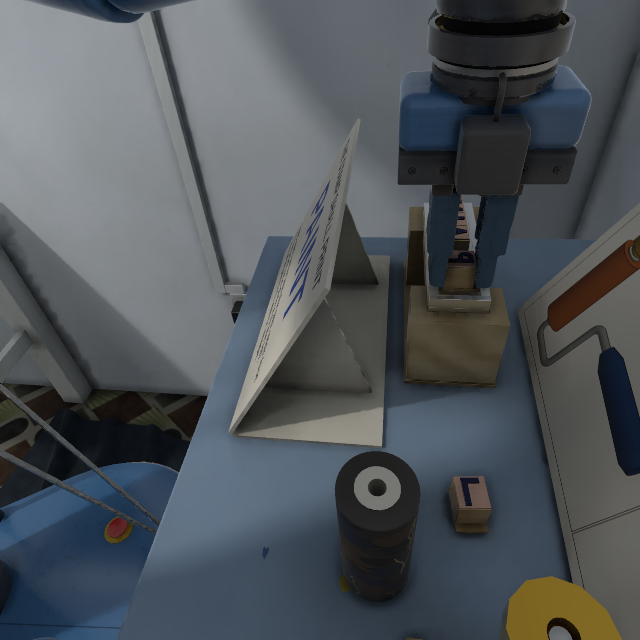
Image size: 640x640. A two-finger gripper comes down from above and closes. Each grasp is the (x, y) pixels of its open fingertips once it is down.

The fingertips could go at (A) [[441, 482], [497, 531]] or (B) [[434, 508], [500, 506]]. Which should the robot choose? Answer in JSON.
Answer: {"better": "A", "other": "blocked"}

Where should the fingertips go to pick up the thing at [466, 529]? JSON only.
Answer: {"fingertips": [[436, 495], [499, 519]]}

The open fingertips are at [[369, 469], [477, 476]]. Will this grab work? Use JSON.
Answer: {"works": false, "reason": "finger_hits_object"}

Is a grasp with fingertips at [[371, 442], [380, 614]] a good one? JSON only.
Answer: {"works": true}

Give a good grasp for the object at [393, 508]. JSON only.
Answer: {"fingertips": [[317, 512], [438, 521]]}

